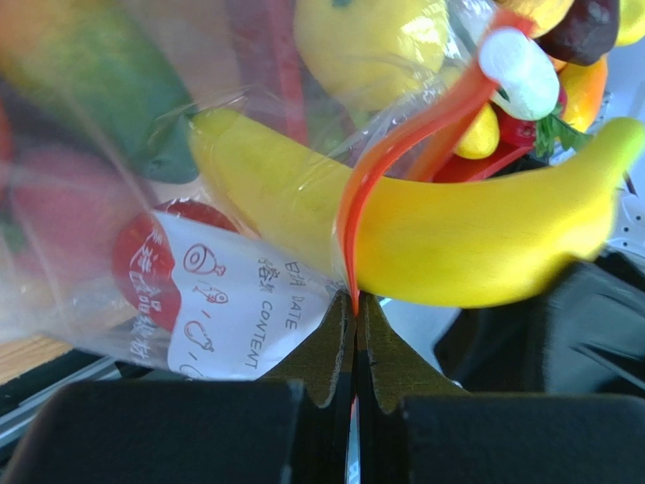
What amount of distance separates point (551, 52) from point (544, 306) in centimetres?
35.7

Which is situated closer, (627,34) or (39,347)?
(39,347)

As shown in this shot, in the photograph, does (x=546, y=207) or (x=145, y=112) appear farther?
(x=145, y=112)

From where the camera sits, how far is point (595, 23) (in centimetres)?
35.6

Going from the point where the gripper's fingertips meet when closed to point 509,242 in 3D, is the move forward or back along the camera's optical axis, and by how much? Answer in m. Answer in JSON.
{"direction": "back", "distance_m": 0.029}

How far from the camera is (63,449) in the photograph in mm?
31

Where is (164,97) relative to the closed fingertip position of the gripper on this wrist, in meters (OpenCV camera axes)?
(-0.096, -0.097, 0.092)

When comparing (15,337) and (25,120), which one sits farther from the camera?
(15,337)

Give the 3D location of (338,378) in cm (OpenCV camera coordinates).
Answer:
(0.3, 2.4, 7.6)

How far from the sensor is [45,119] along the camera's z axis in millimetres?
241

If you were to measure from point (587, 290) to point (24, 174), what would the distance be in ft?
0.902

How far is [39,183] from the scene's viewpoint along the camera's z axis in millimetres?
249

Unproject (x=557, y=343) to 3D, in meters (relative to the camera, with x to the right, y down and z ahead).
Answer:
(0.073, 0.031, 0.128)

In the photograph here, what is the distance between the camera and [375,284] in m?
0.133

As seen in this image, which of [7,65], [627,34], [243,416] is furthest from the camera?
[627,34]

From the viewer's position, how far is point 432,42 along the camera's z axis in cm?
20.8

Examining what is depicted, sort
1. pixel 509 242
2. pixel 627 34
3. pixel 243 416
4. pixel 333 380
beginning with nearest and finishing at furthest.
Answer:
pixel 243 416
pixel 333 380
pixel 509 242
pixel 627 34

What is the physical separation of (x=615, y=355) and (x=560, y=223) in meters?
0.054

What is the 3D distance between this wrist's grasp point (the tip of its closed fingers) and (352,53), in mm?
131

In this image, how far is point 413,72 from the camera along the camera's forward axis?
0.707ft

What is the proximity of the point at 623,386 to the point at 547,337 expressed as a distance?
1.73 inches

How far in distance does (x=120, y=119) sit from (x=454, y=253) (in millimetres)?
199

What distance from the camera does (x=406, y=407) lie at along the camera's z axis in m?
0.034

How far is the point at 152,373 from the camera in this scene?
0.362 metres

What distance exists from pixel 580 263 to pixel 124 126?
0.745 ft

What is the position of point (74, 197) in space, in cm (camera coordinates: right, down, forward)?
(-13.4, -2.4, 24.8)

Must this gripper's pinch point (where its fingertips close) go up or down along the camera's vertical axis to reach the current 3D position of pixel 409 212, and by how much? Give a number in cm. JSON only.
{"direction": "up", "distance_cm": 2.9}
